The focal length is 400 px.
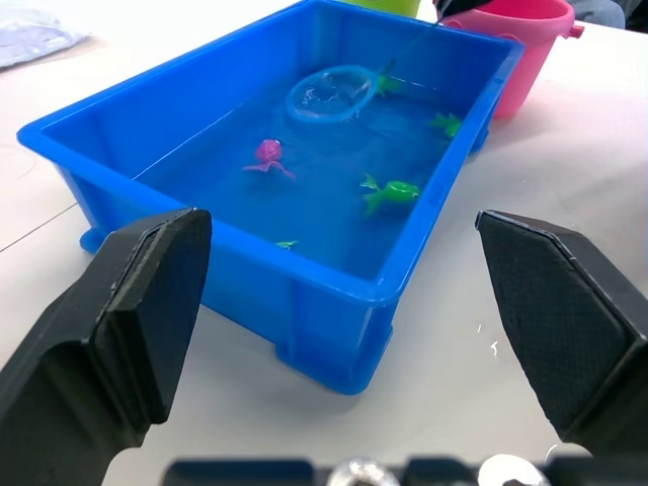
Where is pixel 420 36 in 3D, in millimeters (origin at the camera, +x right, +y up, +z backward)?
(76, 158, -307)

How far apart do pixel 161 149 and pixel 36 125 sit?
3.03 inches

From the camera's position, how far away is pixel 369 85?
0.335 metres

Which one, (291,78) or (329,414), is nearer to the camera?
(329,414)

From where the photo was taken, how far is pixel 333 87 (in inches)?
13.69

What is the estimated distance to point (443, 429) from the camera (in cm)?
16.7

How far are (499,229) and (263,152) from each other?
0.679 ft

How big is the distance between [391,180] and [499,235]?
0.187 meters

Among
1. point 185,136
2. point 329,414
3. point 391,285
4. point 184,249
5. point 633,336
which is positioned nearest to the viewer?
point 633,336

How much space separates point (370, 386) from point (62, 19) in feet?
1.800

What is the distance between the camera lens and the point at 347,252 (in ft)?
0.749

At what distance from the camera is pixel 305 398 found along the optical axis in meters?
0.176

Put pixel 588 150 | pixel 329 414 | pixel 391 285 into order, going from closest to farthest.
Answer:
pixel 391 285
pixel 329 414
pixel 588 150

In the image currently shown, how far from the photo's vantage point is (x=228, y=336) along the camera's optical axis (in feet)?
0.634

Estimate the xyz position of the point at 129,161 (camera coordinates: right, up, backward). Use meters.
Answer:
(-0.116, 0.047, -0.236)

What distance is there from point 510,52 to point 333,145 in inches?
5.58

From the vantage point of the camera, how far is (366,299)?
0.410 ft

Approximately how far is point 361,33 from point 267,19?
0.080 m

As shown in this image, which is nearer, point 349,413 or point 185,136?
point 349,413

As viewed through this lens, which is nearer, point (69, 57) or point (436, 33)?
point (436, 33)

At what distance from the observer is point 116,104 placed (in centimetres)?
21.0

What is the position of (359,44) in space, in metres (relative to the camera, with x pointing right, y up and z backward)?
(0.031, 0.165, -0.334)

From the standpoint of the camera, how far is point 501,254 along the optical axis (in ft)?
0.285
